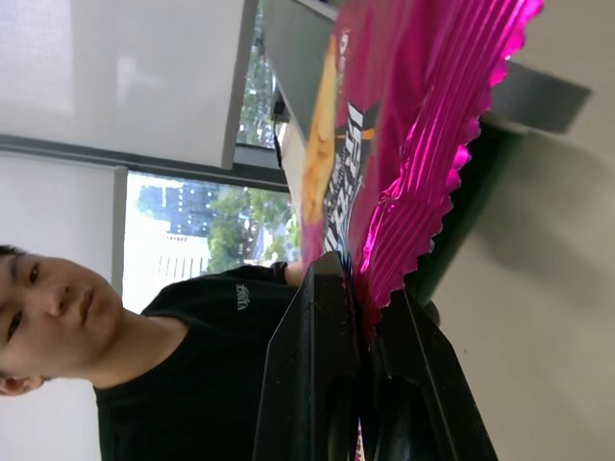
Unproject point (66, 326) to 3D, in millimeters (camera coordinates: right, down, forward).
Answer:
(-317, 124, 495)

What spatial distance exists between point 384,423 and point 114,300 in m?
0.59

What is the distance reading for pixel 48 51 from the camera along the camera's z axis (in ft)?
2.88

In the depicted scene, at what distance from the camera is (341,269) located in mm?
79

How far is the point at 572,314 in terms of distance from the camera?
14.5 cm

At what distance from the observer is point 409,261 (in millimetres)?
65

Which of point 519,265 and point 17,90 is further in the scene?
point 17,90

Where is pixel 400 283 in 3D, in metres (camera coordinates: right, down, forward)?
(0.016, 0.009, 0.067)

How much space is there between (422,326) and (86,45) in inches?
42.33

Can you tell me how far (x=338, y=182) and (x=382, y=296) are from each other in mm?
66

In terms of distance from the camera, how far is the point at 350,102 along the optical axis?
0.12 meters

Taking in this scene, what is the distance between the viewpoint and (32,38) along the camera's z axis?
0.85 m

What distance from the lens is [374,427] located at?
0.210 ft

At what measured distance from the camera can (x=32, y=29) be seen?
84.3 cm

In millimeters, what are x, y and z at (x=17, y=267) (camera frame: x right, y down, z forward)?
(-382, 46, 494)

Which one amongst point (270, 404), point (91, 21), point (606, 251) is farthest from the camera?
point (91, 21)

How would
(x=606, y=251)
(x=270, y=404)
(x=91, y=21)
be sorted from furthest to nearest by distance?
(x=91, y=21), (x=606, y=251), (x=270, y=404)

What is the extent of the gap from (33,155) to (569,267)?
1183 millimetres

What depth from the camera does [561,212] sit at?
15.2 centimetres

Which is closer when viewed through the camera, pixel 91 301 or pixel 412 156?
pixel 412 156

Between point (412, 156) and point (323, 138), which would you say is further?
point (323, 138)

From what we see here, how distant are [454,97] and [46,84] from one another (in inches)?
45.08

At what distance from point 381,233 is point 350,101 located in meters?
0.07
